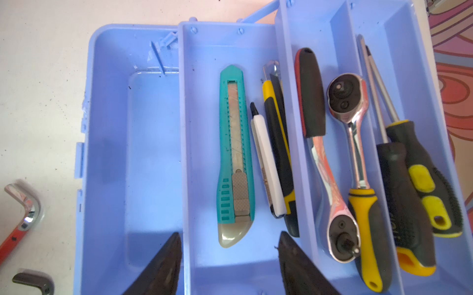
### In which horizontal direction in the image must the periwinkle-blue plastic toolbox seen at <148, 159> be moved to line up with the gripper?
right

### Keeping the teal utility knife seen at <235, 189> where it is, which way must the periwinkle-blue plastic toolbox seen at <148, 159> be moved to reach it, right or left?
right

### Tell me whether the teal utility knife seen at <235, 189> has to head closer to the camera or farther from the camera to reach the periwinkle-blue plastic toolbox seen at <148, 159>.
farther

